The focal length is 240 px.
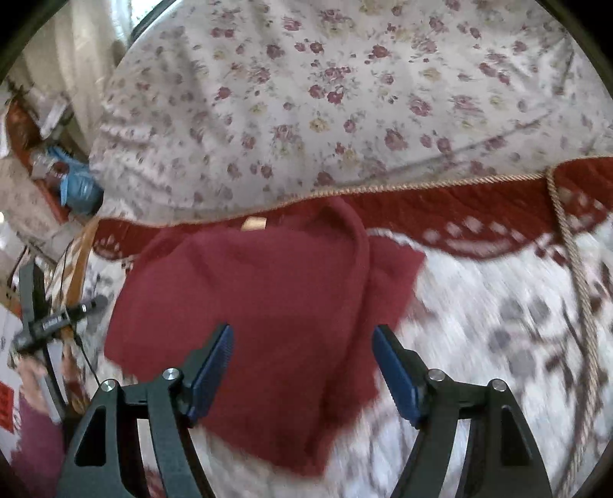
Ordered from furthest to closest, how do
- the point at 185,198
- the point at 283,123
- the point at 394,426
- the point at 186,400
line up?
1. the point at 185,198
2. the point at 283,123
3. the point at 394,426
4. the point at 186,400

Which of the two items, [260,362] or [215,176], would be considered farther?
[215,176]

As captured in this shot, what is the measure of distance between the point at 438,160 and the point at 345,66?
18.5cm

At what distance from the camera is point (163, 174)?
44.2 centimetres

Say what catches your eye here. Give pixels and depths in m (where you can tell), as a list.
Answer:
- tan rope (575, 268)
- rose-print sheet (345, 95): 0.257 m

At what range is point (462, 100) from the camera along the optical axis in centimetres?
19.5

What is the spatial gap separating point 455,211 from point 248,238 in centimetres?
25.5

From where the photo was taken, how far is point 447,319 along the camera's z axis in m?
0.162

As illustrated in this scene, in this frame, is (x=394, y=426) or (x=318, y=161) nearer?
(x=394, y=426)

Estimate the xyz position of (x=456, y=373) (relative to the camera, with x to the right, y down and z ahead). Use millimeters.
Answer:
(112, 80, 131)

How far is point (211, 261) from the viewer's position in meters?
0.269

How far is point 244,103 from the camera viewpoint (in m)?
0.308

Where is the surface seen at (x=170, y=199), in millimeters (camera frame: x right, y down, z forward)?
(-300, -148, 462)

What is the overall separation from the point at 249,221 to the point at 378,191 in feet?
0.613

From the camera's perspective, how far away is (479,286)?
166mm

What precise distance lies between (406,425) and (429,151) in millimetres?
300

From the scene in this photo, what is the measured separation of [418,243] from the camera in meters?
0.223

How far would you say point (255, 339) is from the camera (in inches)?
7.57
